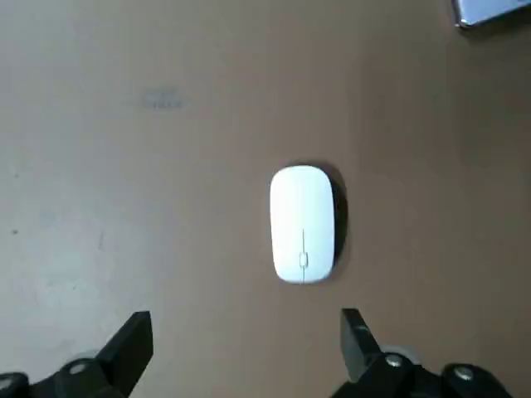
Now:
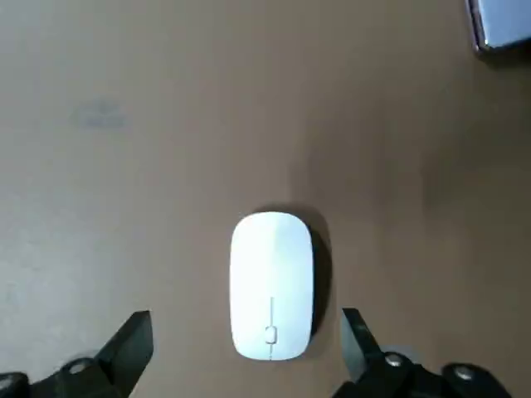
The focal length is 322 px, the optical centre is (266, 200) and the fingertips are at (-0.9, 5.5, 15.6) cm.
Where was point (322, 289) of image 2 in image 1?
[342, 220]
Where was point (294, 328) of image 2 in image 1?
[321, 254]
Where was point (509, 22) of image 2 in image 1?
[480, 5]
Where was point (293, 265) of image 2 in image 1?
[317, 205]
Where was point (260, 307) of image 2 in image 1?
[294, 237]
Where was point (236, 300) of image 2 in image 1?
[276, 233]
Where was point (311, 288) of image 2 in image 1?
[332, 221]
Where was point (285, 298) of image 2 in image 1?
[313, 230]
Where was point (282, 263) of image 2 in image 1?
[310, 204]
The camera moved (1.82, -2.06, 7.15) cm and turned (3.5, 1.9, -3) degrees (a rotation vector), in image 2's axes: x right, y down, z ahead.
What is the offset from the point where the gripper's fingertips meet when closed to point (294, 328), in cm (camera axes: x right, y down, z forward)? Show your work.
Match in image 1: (321, 254)
Lens distortion: small
Without the rotation = (321, 254) rotated by (-3.5, -1.9, 3) degrees = (307, 277)
Parallax in y = 277 - 328 = -51 px
Pixels from centre = 277 - 200 = 77 px
Depth = (focal length · move down - pixels from centre · move ahead) / parallax = (322 · (-2.06) - 77 · 7.15) / (-51) = (-663.32 - 550.55) / (-51) = -1213.87 / (-51) = 23.8 cm
Right of the camera = (x - centre x) · depth / focal length = (294 - 266) · 23.8 / 322 = 2.1 cm
Down from the camera = (y - centre y) · depth / focal length = (328 - 200) · 23.8 / 322 = 9.5 cm
From the fingertips = (right, down, depth) - fingertips = (2.1, 9.5, 23.8) - (-0.9, 5.5, 15.6) = (3.0, 4.0, 8.2) cm
Would the fingertips close on that exact spot? no
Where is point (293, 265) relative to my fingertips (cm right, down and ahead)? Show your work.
Match in image 1: (317, 205)
Lens distortion: small
Without the rotation = (317, 205) rotated by (-3.5, -1.9, 3) degrees = (305, 227)
Parallax in y = 227 - 265 = -38 px
Pixels from centre = 227 - 200 = 27 px
Depth = (focal length · move down - pixels from centre · move ahead) / parallax = (322 · (-2.06) - 27 · 7.15) / (-38) = (-663.32 - 193.05) / (-38) = -856.37 / (-38) = 22.5 cm
Right of the camera = (x - centre x) · depth / focal length = (293 - 266) · 22.5 / 322 = 1.9 cm
Down from the camera = (y - centre y) · depth / focal length = (265 - 200) · 22.5 / 322 = 4.5 cm
From the fingertips = (right, down, depth) - fingertips = (1.9, 4.5, 22.5) - (-0.9, 5.5, 15.6) = (2.8, -1.0, 6.9) cm
Would the fingertips close on that exact spot? no
